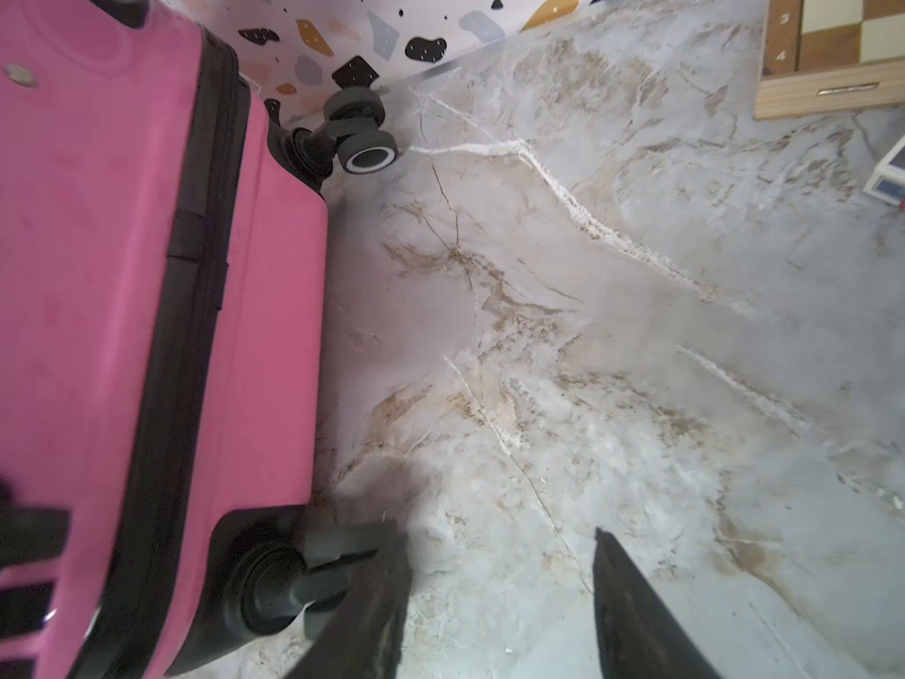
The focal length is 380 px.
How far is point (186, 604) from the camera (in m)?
0.178
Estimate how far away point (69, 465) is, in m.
0.157
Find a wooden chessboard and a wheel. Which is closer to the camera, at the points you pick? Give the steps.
Wooden chessboard: at (849, 52), depth ≈ 19.8 cm
Wheel: at (370, 149), depth ≈ 33.4 cm
Comparison: 19.8 < 33.4
Answer: wooden chessboard
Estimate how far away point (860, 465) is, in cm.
17.2
